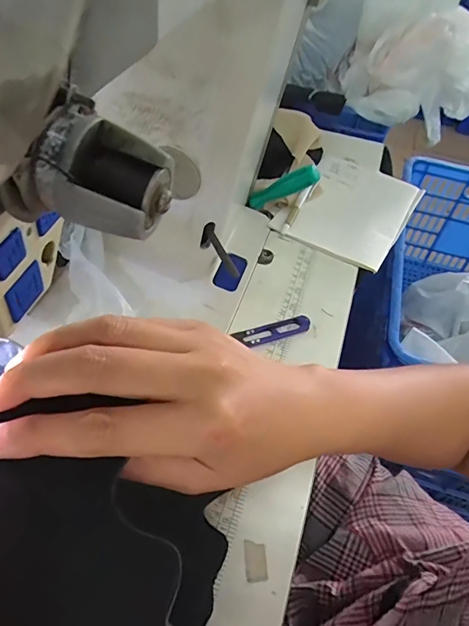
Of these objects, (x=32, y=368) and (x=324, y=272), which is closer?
(x=32, y=368)

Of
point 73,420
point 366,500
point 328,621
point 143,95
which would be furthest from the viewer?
point 366,500

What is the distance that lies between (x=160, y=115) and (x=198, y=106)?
0.031 m

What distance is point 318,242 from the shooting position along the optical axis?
0.515 meters

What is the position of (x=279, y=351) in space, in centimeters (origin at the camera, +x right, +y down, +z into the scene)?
(4.6, 3.9, 43.2)

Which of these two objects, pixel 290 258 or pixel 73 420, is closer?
pixel 73 420

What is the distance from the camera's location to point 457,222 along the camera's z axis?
1.063 meters

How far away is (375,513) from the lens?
48.1 centimetres

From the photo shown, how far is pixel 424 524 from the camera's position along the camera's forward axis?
0.478m

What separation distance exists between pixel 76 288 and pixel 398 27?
685 mm

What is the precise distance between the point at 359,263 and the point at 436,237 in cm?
73.5

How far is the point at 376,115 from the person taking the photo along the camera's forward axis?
0.652m

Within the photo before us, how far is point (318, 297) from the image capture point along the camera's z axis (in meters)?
0.561

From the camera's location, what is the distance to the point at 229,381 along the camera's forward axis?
175 mm

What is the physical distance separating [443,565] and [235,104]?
0.455 m

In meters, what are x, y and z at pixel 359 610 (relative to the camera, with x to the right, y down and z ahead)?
(0.114, 0.273, 0.394)

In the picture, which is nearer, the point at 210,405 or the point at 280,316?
the point at 210,405

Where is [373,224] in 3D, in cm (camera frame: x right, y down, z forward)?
(17.6, -11.1, 54.2)

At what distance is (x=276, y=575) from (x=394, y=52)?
2.085 ft

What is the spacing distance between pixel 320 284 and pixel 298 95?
0.305 meters

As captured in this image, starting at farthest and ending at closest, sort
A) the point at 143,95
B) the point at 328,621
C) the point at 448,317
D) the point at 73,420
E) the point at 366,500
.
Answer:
the point at 448,317, the point at 366,500, the point at 328,621, the point at 143,95, the point at 73,420

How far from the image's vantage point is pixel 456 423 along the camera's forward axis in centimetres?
29.8

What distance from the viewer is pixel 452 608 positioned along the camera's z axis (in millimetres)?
272
